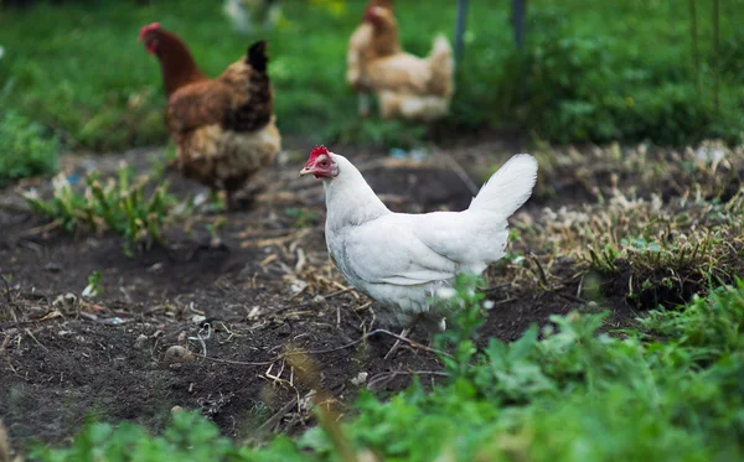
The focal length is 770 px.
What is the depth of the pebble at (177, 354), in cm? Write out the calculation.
Opposite edges: (163, 358), (191, 354)
True span ≈ 13.5 cm
Span in pixels = sqrt((191 - 163)^2 + (358 - 354)^2) = 28 px
Distance = focal length * true span / span in pixels = 770 * 13.5 / 28 = 371.2 cm
